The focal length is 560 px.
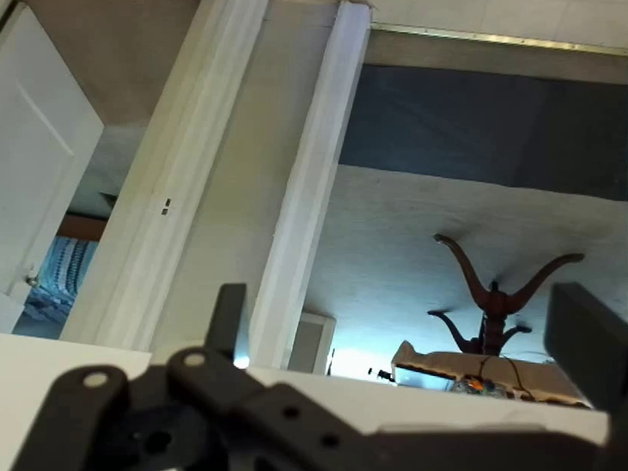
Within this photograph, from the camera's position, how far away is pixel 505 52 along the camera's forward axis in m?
1.902

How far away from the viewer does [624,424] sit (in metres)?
0.090

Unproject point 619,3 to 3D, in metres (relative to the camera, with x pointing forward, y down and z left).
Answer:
(1.634, -0.667, -0.874)

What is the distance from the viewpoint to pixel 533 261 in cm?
317.1

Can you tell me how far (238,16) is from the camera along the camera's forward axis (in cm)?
172.3

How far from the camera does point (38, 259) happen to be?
98.50 inches

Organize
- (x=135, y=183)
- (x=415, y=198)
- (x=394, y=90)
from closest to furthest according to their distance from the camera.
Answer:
(x=135, y=183) → (x=394, y=90) → (x=415, y=198)

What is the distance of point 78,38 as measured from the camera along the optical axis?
7.493 feet

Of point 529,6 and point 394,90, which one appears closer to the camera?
point 529,6

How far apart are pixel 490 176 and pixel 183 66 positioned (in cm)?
149.6

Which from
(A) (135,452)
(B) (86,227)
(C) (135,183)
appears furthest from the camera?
(B) (86,227)

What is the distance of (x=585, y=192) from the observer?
2486 mm

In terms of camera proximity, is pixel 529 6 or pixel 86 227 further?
pixel 86 227

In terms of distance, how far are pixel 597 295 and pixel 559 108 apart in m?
1.715

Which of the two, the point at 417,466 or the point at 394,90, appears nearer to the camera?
the point at 417,466

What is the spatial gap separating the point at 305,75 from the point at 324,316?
3492 mm

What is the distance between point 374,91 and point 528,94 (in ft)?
1.863

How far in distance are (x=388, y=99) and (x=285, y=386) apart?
7.367 feet

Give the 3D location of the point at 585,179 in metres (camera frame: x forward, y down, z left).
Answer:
(2.398, -0.238, -1.143)

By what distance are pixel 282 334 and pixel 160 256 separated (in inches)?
14.57

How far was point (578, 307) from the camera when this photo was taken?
0.145m

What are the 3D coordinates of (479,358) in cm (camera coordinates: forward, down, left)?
(293.6, 64.1, -85.9)

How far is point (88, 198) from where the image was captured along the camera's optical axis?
3.723 meters
